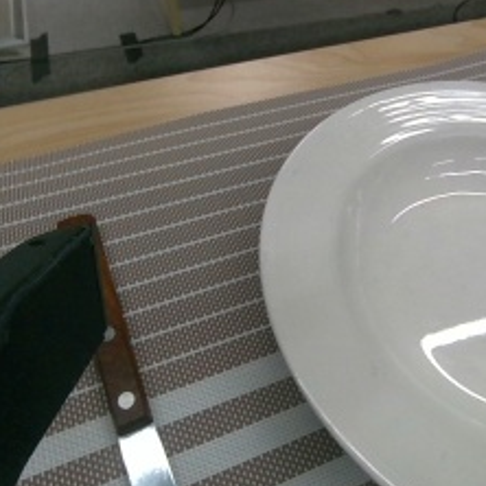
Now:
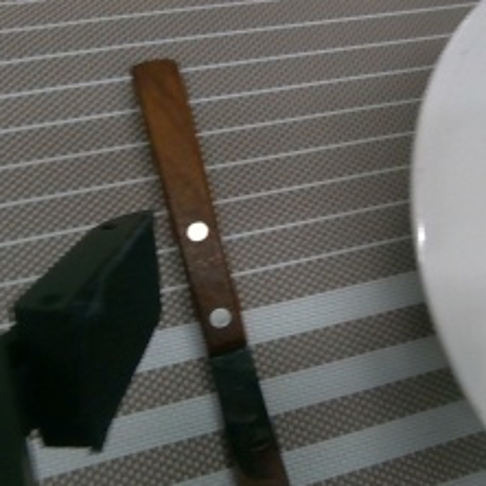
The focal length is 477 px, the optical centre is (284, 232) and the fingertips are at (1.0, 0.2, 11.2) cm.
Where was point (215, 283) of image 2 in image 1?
[122, 373]
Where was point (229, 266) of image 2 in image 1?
[138, 362]
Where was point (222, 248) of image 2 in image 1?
[131, 347]
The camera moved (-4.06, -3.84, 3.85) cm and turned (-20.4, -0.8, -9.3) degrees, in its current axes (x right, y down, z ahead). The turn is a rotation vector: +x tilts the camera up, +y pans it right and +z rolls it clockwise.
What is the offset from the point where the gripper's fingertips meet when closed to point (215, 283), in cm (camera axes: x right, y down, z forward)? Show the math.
In image 1: (122, 373)
Lens distortion: small
Corrected for the turn = (122, 373) rotated by (20.4, 0.8, 9.3) degrees = (128, 173)
Shift in y = 173 - 283 = -110 px
Pixels from centre = 173 - 232 = -59 px
Depth = (focal length * move down - pixels from centre * move ahead) / shift = (477 * (-3.84) - (-59) * 3.85) / (-110) = (-1831.68 - (-227.15)) / (-110) = -1604.53 / (-110) = 14.6 cm
Right of the camera = (x - centre x) * depth / focal length = (215 - 284) * 14.6 / 477 = -2.1 cm
Down from the camera = (y - centre y) * depth / focal length = (283 - 232) * 14.6 / 477 = 1.6 cm
Offset = (right, down, depth) - fingertips = (-2.1, 1.6, 14.6) - (1.0, 0.2, 11.2) = (-3.1, 1.4, 3.4) cm
Between the fingers? no
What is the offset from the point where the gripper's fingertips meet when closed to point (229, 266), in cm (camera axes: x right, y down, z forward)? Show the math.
In image 1: (138, 362)
Lens distortion: small
Corrected for the turn = (138, 362) rotated by (20.4, 0.8, 9.3) degrees = (144, 166)
Shift in y = 166 - 266 = -100 px
Pixels from centre = 166 - 232 = -66 px
Depth = (focal length * move down - pixels from centre * move ahead) / shift = (477 * (-3.84) - (-66) * 3.85) / (-100) = (-1831.68 - (-254.1)) / (-100) = -1577.58 / (-100) = 15.8 cm
Right of the camera = (x - centre x) * depth / focal length = (229 - 284) * 15.8 / 477 = -1.8 cm
Down from the camera = (y - centre y) * depth / focal length = (266 - 232) * 15.8 / 477 = 1.1 cm
Offset = (right, down, depth) - fingertips = (-1.8, 1.1, 15.8) - (1.0, 0.2, 11.2) = (-2.8, 0.9, 4.6) cm
Between the fingers? no
